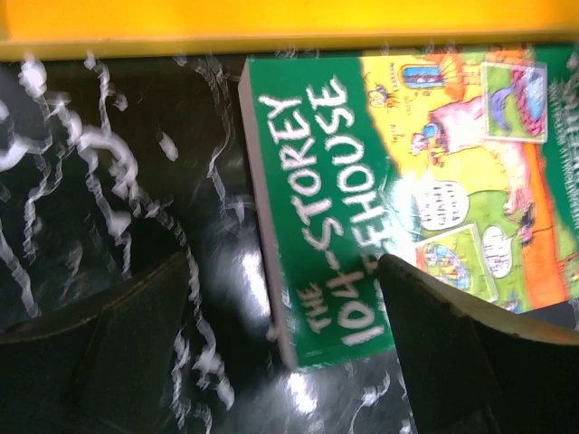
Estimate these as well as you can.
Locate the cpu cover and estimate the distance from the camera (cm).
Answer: Not in view
